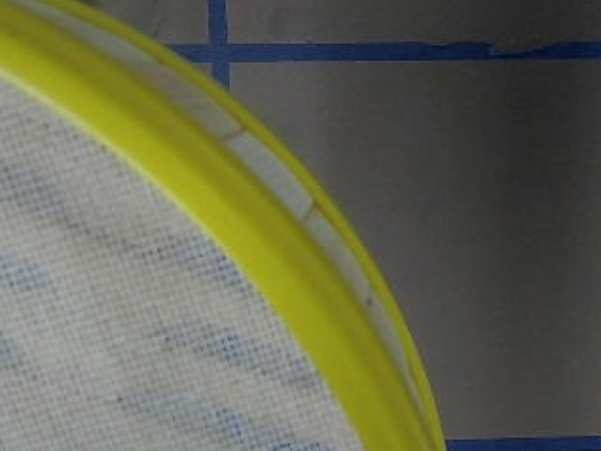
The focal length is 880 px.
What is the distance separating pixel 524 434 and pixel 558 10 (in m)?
0.25

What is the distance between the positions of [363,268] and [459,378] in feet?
1.35

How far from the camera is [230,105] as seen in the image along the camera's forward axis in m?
0.13

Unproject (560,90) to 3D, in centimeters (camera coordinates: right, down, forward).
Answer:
(14.8, -7.8, 49.6)

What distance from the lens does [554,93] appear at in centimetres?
49.7

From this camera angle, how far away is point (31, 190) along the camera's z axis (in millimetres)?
142

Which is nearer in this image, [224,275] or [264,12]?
[224,275]

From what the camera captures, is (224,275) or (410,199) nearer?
(224,275)

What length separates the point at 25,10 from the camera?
113mm

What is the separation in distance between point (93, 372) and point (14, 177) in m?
0.04

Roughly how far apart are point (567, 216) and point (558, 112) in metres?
0.06

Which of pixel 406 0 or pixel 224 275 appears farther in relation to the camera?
pixel 406 0

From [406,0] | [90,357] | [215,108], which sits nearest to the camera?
[215,108]

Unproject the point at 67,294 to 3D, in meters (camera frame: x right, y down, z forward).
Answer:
(-0.038, 0.011, 0.147)

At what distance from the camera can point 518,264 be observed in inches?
20.13

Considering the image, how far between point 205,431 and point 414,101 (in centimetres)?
37.6

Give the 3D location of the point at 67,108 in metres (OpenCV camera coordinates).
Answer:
(-0.027, -0.013, 0.106)

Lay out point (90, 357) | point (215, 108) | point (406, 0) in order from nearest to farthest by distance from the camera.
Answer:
point (215, 108) → point (90, 357) → point (406, 0)

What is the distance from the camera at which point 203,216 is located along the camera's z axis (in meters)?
0.11

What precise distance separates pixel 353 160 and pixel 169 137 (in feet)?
1.33

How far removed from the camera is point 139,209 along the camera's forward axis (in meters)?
0.14

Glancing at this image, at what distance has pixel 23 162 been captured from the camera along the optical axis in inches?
5.54

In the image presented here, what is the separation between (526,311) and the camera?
0.52 m
